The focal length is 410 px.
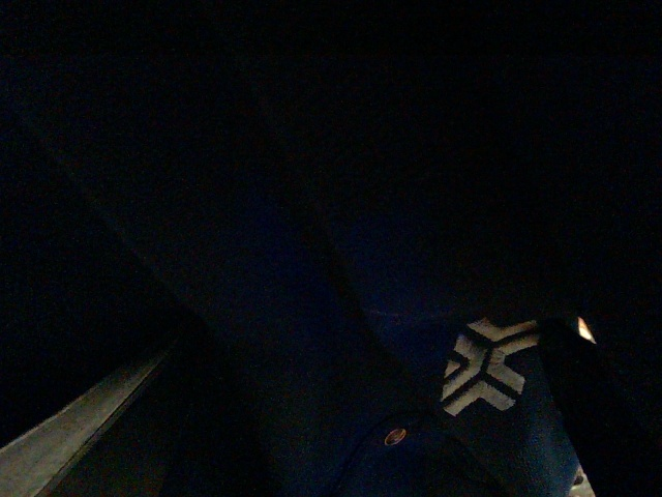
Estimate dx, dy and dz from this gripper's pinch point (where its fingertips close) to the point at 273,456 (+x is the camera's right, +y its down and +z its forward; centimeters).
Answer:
(-2.5, 3.5, 0.6)

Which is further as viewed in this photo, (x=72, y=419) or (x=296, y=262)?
(x=296, y=262)

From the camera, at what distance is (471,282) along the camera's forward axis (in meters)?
0.098

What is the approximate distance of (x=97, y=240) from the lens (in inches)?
3.24

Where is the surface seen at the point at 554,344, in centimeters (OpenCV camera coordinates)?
(5.1, 2.0, 9.4)

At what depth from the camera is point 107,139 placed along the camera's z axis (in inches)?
2.90

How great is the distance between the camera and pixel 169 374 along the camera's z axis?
0.267ft

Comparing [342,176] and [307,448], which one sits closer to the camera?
[342,176]

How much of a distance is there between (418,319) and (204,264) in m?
0.053

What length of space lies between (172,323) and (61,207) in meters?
0.032

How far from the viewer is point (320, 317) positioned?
0.327 ft

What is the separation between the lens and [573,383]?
0.088 m

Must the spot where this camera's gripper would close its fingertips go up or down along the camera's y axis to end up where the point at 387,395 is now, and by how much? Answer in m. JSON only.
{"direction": "down", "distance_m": 0.021}

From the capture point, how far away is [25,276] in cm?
8.3

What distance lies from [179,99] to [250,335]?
5.2 cm

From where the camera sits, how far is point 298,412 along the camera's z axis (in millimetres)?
106

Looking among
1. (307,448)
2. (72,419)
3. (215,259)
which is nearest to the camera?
(72,419)

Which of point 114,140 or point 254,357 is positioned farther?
point 254,357

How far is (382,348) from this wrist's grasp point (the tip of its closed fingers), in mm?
11

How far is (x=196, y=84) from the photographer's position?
0.073 m

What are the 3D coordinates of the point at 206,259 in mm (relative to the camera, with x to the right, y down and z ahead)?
(-26, 1, 86)

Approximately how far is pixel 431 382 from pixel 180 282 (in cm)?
7.0

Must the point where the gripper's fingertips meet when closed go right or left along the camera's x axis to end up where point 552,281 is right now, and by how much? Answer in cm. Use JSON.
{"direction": "right", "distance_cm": 4.5}

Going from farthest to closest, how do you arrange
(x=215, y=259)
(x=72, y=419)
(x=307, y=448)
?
(x=307, y=448) → (x=215, y=259) → (x=72, y=419)

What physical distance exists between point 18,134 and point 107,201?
0.017 meters

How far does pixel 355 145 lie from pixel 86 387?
3.15 inches

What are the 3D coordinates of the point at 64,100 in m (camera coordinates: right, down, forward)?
(-0.045, -0.026, 0.070)
